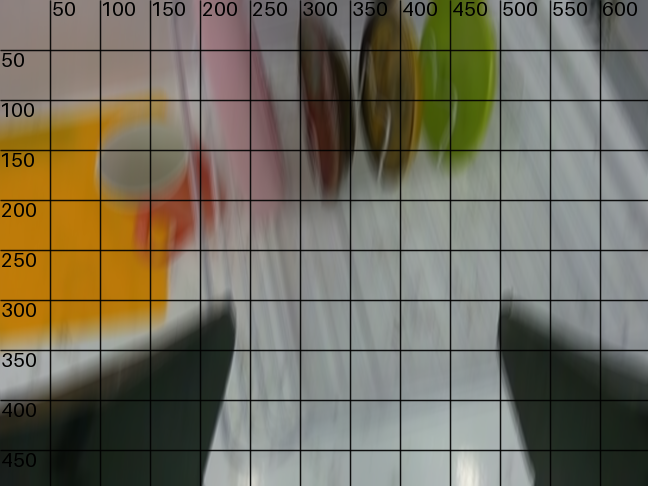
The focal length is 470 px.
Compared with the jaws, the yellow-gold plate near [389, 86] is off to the right.
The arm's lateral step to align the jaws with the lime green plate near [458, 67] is 77 mm right.
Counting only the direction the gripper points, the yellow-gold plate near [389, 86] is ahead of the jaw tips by 279 mm.
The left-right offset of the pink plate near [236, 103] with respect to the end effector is 82 mm left.
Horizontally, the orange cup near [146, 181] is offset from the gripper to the left.
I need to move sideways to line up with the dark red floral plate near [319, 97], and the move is 35 mm left.
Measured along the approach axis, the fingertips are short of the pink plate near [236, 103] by 187 mm.
